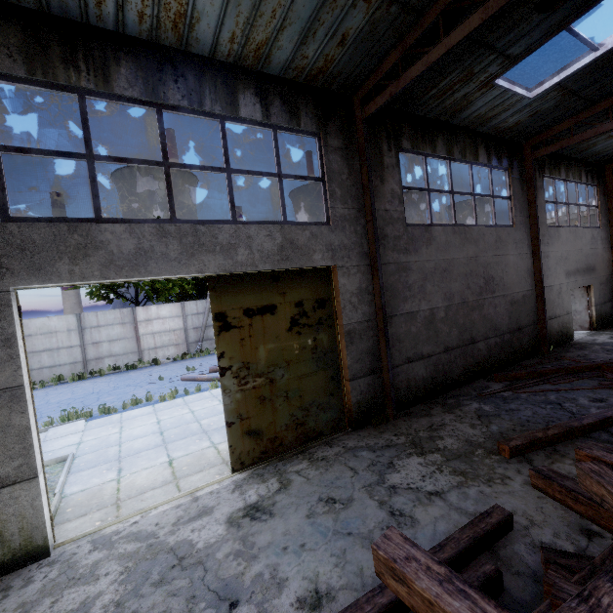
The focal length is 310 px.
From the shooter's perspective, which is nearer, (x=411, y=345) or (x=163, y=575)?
(x=163, y=575)

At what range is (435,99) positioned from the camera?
809cm

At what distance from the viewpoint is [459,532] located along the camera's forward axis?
3804mm

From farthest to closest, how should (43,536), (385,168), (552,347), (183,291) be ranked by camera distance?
(183,291)
(552,347)
(385,168)
(43,536)

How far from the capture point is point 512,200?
435 inches

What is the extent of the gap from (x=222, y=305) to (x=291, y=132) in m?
4.00

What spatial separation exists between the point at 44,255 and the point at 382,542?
549 centimetres

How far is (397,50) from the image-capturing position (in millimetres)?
6235

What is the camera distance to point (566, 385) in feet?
28.1

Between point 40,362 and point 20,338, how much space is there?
17137mm

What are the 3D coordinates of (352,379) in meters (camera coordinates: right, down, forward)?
(1.09, 1.71, 7.33)

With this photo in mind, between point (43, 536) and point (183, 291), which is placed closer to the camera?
point (43, 536)

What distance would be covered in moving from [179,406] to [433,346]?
8.66m

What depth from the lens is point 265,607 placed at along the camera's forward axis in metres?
3.43

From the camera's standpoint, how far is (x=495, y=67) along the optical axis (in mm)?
7301

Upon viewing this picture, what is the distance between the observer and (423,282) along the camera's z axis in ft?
28.2

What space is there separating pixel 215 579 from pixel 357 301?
5515 mm

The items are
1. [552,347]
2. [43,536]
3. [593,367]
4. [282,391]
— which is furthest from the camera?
[552,347]

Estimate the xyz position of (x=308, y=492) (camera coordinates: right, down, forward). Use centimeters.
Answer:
(4, 314, 530)

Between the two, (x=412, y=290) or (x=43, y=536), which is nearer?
(x=43, y=536)

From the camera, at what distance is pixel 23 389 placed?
4.43m

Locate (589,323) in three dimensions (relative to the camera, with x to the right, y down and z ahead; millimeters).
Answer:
(13317, 812, 14625)

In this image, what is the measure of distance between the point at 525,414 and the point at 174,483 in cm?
778
